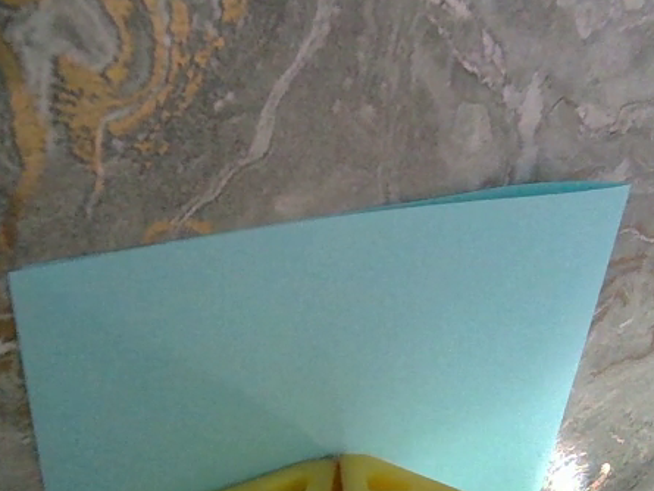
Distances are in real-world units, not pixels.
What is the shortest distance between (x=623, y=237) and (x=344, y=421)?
7.9 centimetres

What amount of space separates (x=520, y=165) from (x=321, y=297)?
4.3 centimetres

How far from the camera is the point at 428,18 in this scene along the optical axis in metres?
0.074

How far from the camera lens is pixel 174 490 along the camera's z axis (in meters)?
0.072

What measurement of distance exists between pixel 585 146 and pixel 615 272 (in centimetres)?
3.8

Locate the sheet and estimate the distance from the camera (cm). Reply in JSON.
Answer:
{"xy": [316, 315], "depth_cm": 7.7}

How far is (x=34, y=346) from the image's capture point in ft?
0.185

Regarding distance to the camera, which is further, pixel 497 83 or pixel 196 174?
pixel 497 83

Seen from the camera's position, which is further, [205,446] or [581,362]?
[581,362]

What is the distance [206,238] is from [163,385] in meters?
0.018

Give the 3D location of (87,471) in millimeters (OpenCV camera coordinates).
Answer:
(-27, 26, 64)

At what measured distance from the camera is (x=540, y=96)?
9.3 cm

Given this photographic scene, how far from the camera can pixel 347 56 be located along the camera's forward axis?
2.70 inches

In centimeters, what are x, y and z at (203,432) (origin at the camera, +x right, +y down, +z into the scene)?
(-1.6, 2.4, 7.2)

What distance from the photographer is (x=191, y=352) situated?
0.220 feet

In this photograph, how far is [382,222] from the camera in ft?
0.257

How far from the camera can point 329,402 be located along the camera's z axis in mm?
83

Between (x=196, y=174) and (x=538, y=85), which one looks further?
(x=538, y=85)
